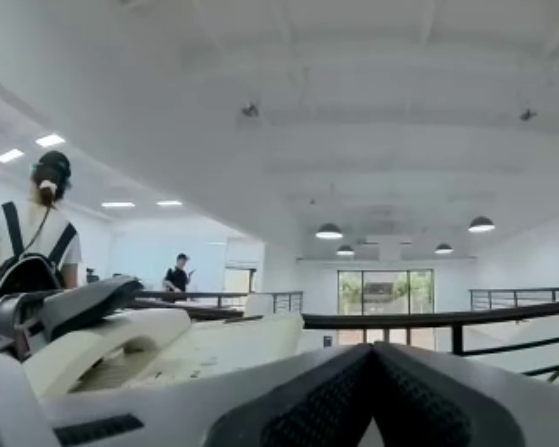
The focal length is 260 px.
Q: distance from pixel <186, 26> to pixel <443, 281>?
A: 55.6 feet
B: 27.8 feet
C: 13.9 feet
D: 6.9 feet
A: B
Q: How much more depth does pixel <443, 281> have than pixel <186, 26>?
A: 6.9 feet
B: 1.7 feet
C: 3.4 feet
D: 14.0 feet
A: D
Q: What depth does the camera see pixel <459, 61> at?
A: 16.4 feet
B: 10.6 feet
C: 6.9 feet
A: C
Q: Pixel <385, 276> — depth?
A: 14.2 feet
B: 24.8 feet
A: B
Q: What's the camera's distance to pixel <229, 63>?
A: 9.9 feet
B: 16.2 feet
C: 26.8 feet
A: A
Q: depth from camera for pixel <547, 149>
A: 4.9 feet
B: 9.5 feet
C: 2.6 feet
D: 1.3 feet
A: B
Q: What's the distance from my viewpoint to pixel <246, 156>?
A: 17.0 feet
B: 60.0 feet
C: 32.0 feet
A: A
